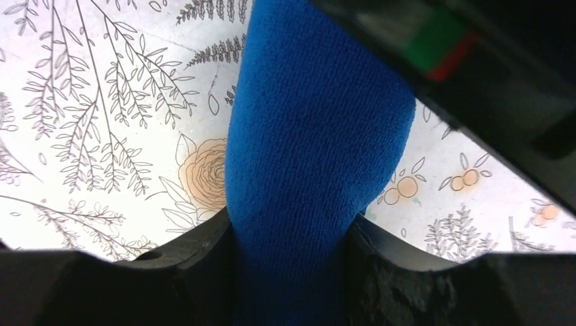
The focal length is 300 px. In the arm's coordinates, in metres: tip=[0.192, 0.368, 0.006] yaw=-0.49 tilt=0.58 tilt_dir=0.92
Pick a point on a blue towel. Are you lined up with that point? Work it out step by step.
Blue towel: pixel (325, 104)
Going straight down, the gripper lands at: (288, 200)
Error right in the picture: about 0.007 m
Error up in the picture: about 0.053 m
Picture right, in the arm's axes = (cos(yaw), sin(yaw)) = (cos(-0.49), sin(-0.49)) = (0.882, -0.471)
Picture up, in the arm's axes = (-sin(yaw), cos(yaw)) = (0.471, 0.882)
Move = error right * picture right + error up * picture up = 0.007 * (0.882, -0.471) + 0.053 * (0.471, 0.882) = (0.031, 0.043) m
Goal = tip + move = (0.192, 0.368) + (0.031, 0.043) = (0.223, 0.411) m
Distance to move = sqrt(0.031^2 + 0.043^2) = 0.053 m
Lined up (within 0.02 m)? 0.053 >= 0.02, so no
